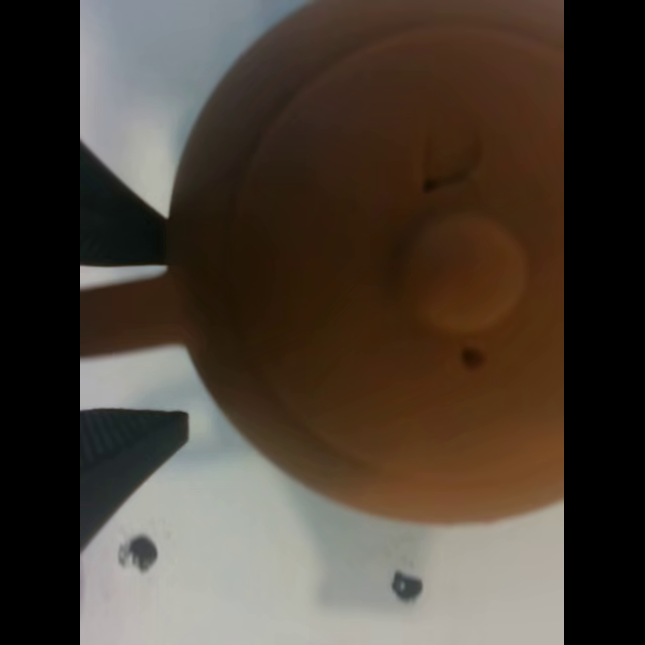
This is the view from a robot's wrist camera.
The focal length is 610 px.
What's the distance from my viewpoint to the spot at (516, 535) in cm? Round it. 15 cm
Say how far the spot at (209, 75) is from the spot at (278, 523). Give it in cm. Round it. 11 cm
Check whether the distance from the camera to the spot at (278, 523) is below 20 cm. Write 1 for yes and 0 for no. 1
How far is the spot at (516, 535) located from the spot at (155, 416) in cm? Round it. 9 cm
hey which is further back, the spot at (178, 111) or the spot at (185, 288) the spot at (178, 111)
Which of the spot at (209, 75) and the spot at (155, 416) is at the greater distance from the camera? the spot at (209, 75)
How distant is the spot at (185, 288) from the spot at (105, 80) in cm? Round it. 7 cm
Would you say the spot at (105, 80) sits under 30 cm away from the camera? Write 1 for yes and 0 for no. 1
